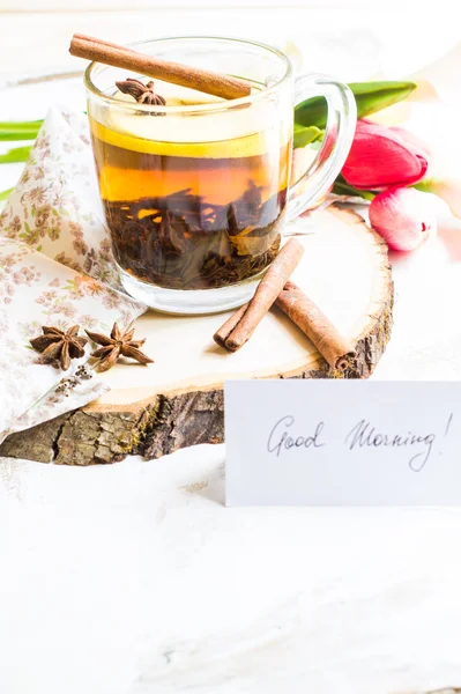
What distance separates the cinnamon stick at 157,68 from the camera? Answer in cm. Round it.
51 cm
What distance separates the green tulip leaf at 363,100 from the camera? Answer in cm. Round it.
63 cm
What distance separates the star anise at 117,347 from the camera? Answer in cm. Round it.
50 cm
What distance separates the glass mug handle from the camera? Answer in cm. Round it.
55 cm
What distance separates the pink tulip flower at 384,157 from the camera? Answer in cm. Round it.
61 cm
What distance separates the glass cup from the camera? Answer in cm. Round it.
49 cm
